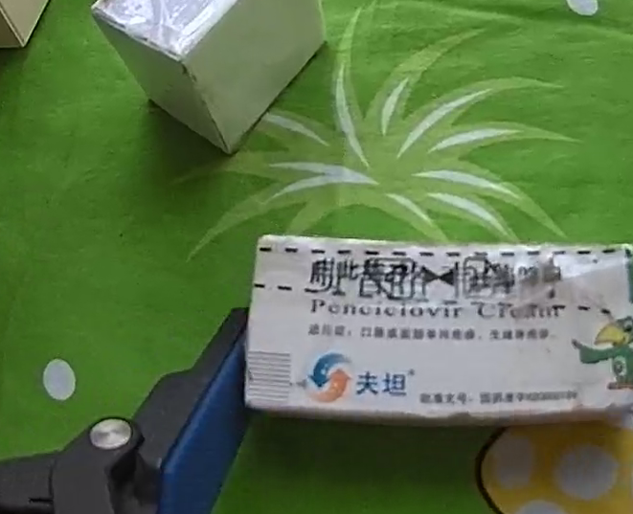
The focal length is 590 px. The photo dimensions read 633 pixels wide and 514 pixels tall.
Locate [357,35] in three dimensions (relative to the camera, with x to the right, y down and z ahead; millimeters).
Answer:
(10, -61, 155)

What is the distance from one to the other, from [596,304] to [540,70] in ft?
0.252

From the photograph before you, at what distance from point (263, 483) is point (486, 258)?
67mm

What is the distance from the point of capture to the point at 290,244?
4.37 inches

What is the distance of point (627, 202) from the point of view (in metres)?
0.130

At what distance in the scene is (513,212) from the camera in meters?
0.133

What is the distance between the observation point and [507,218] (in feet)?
0.437

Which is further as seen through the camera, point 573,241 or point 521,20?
point 521,20

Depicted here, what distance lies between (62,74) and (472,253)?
0.134 meters

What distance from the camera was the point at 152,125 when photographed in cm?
15.3

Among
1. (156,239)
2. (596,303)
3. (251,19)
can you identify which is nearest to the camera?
(596,303)

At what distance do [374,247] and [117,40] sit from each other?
7.5 cm

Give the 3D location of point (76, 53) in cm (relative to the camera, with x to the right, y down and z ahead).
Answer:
(-7.8, -5.9, 16.6)

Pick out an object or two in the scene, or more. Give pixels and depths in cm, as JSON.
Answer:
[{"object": "white cream box", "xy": [442, 330], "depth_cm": 10.2}]

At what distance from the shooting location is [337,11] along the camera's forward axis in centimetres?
15.9

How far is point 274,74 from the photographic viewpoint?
5.60 inches

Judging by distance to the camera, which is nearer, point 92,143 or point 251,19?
point 251,19

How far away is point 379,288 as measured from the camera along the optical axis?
0.106m
